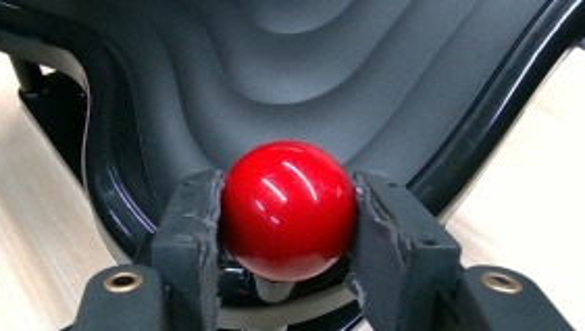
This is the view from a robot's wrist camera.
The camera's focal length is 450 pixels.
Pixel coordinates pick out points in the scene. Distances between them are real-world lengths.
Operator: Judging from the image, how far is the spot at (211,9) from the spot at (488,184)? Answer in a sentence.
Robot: They're about 215 mm apart.
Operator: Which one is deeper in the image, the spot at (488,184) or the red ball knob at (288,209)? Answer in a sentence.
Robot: The spot at (488,184), it's more distant.
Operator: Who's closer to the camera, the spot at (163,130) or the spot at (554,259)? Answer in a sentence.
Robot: That's the spot at (163,130).
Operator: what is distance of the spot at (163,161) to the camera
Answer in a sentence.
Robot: It's about 158 mm away.
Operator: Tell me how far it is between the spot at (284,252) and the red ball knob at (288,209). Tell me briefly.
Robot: About 9 mm apart.
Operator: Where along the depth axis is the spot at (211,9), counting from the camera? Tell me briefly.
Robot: About 198 mm.
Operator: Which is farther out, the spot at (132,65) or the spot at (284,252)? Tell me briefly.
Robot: Probably the spot at (132,65).
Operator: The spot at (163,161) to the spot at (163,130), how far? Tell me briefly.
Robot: ~14 mm
